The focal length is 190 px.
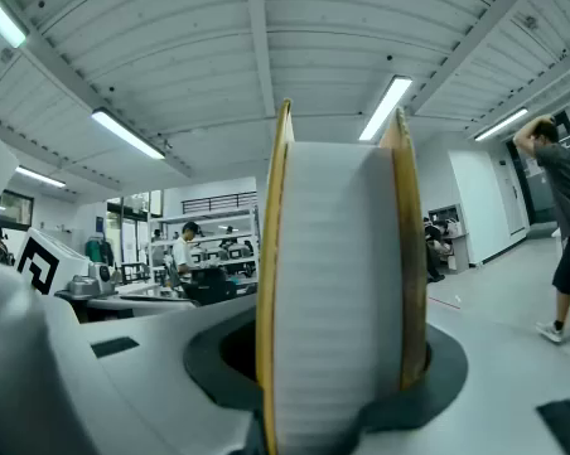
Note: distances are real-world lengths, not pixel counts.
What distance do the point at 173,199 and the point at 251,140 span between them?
11.075 feet

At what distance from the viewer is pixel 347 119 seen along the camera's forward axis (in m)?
2.419

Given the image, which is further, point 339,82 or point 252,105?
point 252,105

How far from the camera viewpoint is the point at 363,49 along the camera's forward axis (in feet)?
4.006

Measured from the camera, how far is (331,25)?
1013mm

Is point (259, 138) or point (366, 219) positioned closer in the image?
point (366, 219)

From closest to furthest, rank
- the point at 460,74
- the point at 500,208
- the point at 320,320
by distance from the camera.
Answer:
the point at 320,320
the point at 460,74
the point at 500,208

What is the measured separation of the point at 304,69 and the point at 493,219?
4388 mm

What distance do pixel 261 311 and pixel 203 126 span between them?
283.5 cm

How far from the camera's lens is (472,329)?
4.012 ft

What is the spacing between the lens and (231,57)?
133.9 cm

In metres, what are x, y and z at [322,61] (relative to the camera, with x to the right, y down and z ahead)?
(0.289, -1.616, 1.407)

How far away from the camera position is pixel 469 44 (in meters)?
0.743

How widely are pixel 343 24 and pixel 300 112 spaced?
4.272ft

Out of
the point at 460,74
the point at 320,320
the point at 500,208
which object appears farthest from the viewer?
the point at 500,208

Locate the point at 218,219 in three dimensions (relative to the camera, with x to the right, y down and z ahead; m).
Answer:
(-1.220, -0.120, 3.543)

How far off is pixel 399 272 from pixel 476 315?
2.554 m

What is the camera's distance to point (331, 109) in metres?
2.188

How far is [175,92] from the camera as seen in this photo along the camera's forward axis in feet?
5.509

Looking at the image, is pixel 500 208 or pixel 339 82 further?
pixel 500 208

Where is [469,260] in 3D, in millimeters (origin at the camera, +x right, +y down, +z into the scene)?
(3377, 779, 2556)

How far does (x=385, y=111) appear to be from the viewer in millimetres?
1649

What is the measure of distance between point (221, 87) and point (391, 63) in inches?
73.50
